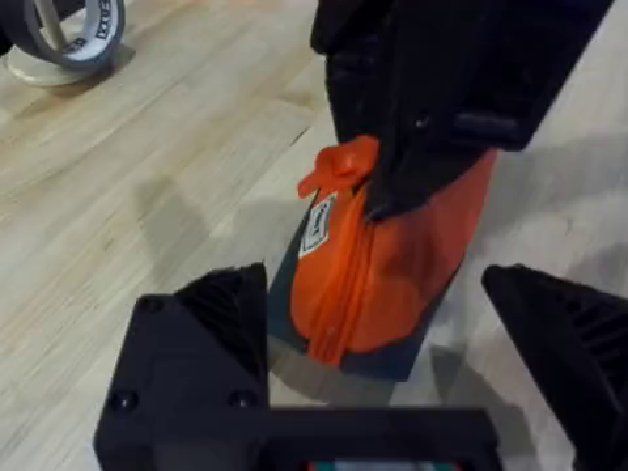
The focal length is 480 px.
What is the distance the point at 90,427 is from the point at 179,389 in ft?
0.543

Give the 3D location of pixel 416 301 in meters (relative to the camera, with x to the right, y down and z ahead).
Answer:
(0.045, 0.029, 0.214)

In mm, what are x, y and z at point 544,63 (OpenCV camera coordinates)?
(56, -42, 123)

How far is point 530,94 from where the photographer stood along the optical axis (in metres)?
0.128

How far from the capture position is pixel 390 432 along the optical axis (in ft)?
0.338

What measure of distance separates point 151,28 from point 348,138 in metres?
0.398

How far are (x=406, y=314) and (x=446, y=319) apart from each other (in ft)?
0.346

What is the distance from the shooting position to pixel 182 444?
0.343ft

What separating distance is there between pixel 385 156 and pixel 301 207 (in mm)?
194

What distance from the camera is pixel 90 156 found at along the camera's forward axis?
1.223 ft

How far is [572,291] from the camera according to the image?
0.177 m

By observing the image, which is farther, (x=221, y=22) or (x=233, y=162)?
(x=221, y=22)

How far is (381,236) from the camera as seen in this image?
189mm

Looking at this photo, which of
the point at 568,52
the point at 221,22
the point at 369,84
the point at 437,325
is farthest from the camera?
the point at 221,22

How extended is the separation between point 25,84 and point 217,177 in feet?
0.746

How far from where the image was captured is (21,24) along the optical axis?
1.176 feet

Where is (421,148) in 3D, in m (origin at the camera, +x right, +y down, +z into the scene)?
(0.030, -0.025, 0.138)

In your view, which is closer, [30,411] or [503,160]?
[30,411]

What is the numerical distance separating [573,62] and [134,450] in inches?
5.59

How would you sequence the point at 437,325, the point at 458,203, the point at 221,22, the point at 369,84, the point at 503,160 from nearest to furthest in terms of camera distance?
the point at 369,84
the point at 458,203
the point at 437,325
the point at 503,160
the point at 221,22

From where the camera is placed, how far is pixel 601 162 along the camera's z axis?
1.300 ft

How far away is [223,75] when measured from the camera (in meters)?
0.446

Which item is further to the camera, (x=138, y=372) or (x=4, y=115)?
(x=4, y=115)
